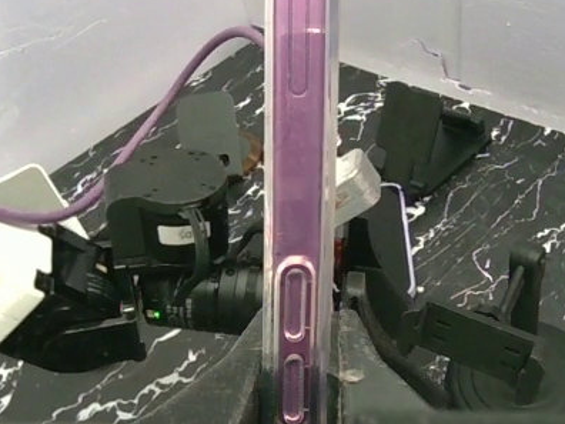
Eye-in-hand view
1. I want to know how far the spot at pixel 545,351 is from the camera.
The depth is 43.7 centimeters.
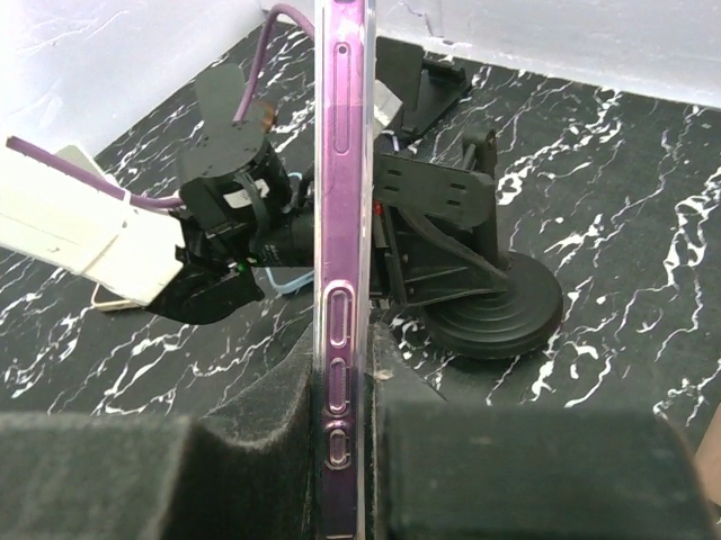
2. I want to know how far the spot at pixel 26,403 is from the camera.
The depth is 48.4 centimeters.
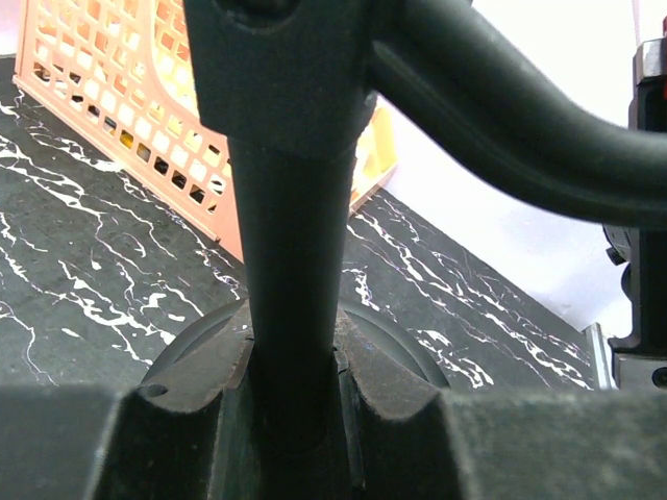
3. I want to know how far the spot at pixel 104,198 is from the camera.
The depth is 35.9 centimeters.
